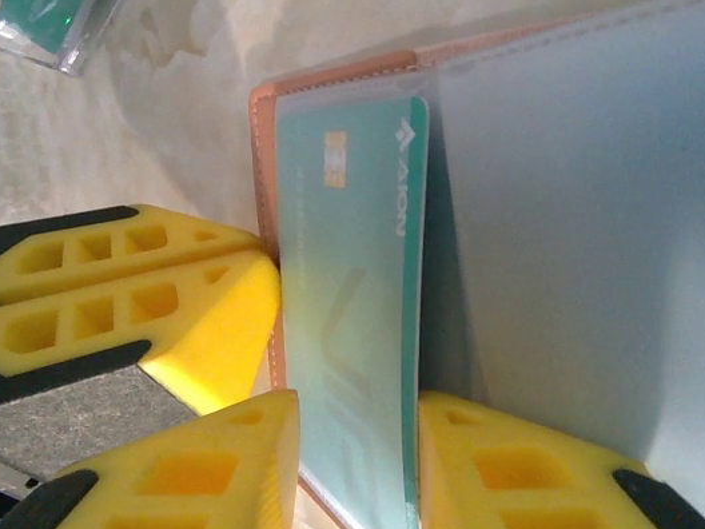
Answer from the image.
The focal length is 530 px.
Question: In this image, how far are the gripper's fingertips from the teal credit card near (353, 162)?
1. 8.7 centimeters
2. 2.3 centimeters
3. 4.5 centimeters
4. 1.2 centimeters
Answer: 3. 4.5 centimeters

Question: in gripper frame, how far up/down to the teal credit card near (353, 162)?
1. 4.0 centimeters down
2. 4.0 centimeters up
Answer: 2. 4.0 centimeters up

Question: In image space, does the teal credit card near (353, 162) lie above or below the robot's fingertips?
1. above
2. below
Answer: 1. above

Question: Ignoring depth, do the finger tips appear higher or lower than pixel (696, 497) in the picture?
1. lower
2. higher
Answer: 2. higher

